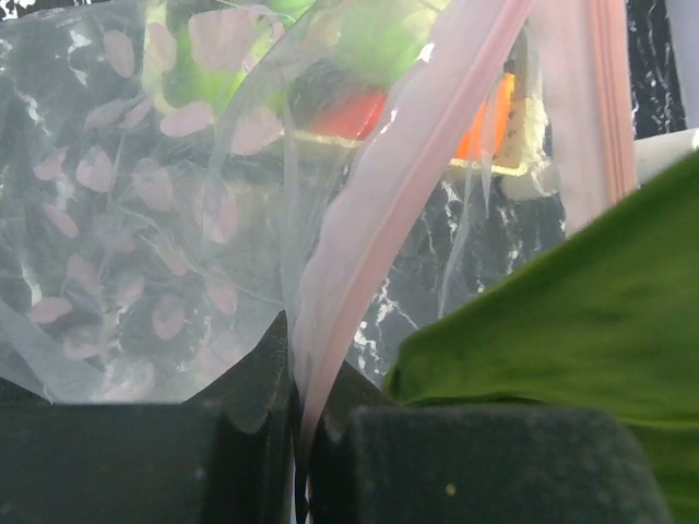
### What is the depth value of the surface at 43,162?
29.1 cm

### So how far away from us is the surface at 7,124 in this picture?
28.4 cm

### How far would I have to move to get from the surface at 43,162 to the surface at 142,83 in a straight line?
8.4 cm

### Give an estimate of the distance between the surface at 439,231 and the surface at 447,239.
1.1 cm

### camera to the surface at 44,33 distance pls
29.5 cm

### Is the surface at 694,95 nearer the camera than the surface at 447,239, or is it the reverse?
the surface at 447,239

### Is it the case that the surface at 142,83 lies farther from the camera than the surface at 439,231? True or false?
false

